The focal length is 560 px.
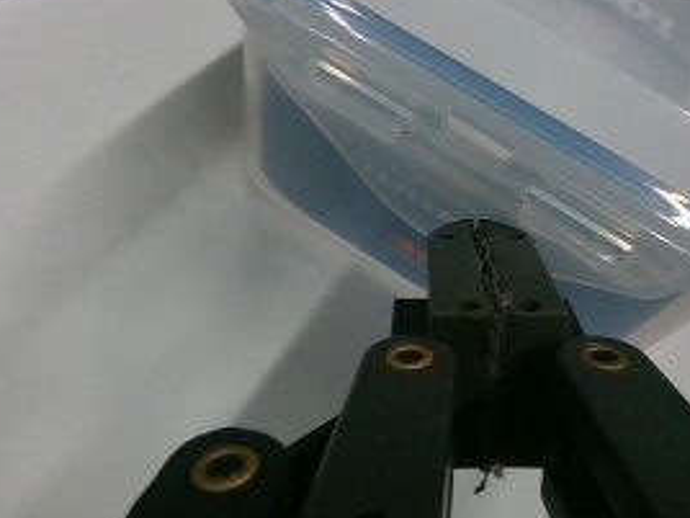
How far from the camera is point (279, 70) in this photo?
4.18 inches

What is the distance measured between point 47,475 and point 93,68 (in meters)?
0.11

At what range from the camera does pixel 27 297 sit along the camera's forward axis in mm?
130

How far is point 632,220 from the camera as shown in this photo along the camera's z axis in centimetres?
8.7

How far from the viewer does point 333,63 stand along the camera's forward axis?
0.10 meters

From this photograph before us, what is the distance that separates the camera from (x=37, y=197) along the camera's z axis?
0.469ft

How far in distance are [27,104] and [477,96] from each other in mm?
124

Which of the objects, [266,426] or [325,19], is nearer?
[325,19]

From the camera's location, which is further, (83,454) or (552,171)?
(83,454)

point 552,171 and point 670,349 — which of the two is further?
point 670,349

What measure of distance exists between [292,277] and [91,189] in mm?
54

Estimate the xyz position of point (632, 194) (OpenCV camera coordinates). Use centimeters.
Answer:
(4.7, -1.0, 8.5)

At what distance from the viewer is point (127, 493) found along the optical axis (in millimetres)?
113

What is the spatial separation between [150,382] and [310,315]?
1.45 inches

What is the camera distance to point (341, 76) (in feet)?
0.33

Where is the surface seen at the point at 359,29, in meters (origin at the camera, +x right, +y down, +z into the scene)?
(0.003, -0.039, 0.094)

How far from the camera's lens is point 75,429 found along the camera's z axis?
4.62 inches
